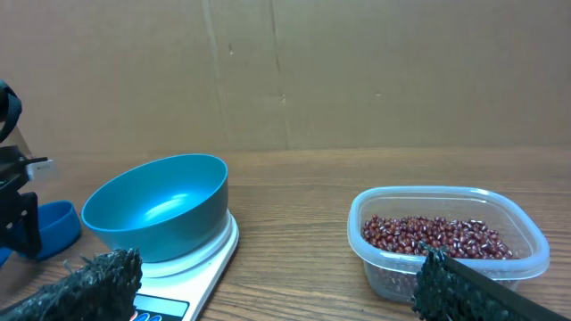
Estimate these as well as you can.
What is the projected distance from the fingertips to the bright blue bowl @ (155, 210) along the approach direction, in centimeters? Approx. 26.6 cm.
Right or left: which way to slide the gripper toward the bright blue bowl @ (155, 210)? Left.
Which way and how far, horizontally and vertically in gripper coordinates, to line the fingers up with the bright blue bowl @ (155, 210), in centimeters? Left by 18.1 cm and down by 16.4 cm.
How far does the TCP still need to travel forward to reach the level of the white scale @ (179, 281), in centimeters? Approx. 15.6 cm.
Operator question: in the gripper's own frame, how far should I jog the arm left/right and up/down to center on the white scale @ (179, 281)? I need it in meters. Left by 0.113 m and down by 0.179 m.
